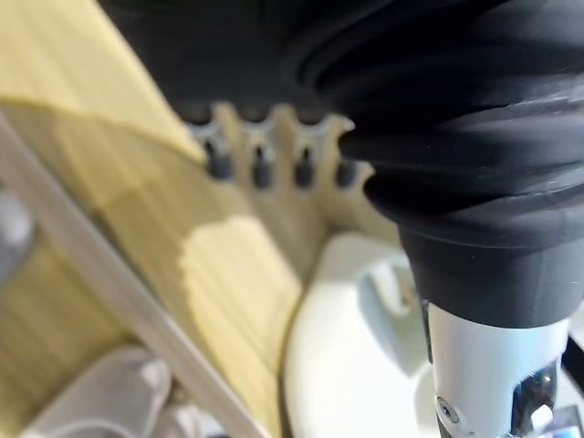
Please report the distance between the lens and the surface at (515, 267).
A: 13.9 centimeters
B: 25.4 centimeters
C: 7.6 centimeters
C: 7.6 centimeters

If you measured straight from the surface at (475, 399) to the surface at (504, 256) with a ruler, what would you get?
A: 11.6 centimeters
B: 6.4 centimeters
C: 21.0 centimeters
B: 6.4 centimeters

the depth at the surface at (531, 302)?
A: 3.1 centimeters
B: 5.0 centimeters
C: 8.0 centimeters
C: 8.0 centimeters

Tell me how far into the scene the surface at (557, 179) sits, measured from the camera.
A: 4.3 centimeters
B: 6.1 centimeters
B: 6.1 centimeters

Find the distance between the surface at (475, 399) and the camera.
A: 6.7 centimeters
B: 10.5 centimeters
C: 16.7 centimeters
B: 10.5 centimeters

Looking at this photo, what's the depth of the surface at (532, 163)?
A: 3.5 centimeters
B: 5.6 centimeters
B: 5.6 centimeters

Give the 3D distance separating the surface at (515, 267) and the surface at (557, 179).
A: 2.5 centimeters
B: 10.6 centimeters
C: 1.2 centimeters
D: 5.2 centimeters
A: 2.5 centimeters

